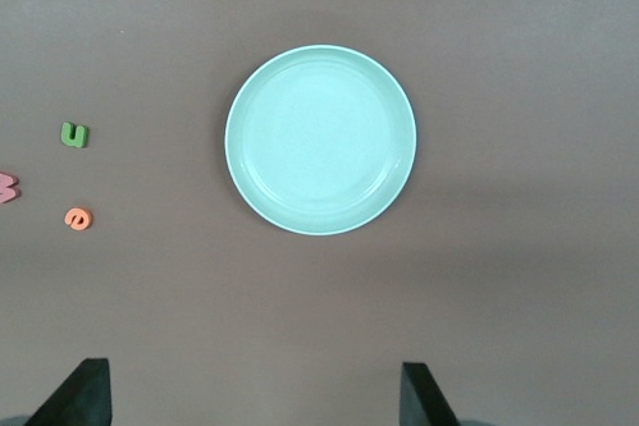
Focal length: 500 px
Prompt: Euclidean distance, fingertips → the blue plate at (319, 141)? A rough figure will do.
Response: Approximately 0.39 m.

